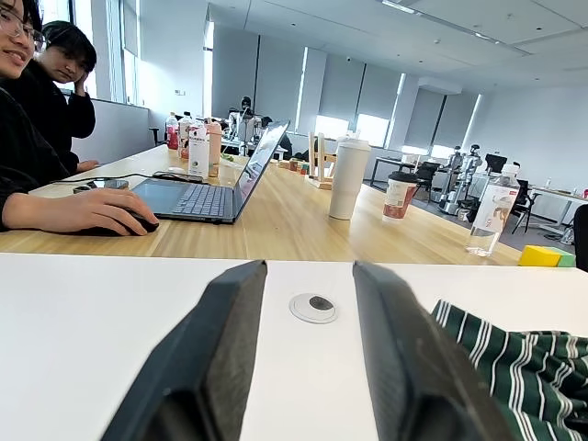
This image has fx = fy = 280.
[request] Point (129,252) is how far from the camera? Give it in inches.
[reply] about 14.7in
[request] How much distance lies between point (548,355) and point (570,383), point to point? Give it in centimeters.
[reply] about 2.7cm
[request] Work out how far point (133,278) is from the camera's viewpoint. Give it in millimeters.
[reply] about 306mm
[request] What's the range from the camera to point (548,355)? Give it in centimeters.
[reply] about 25.6cm
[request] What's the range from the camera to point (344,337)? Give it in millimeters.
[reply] about 271mm
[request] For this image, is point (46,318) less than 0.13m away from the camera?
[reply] no
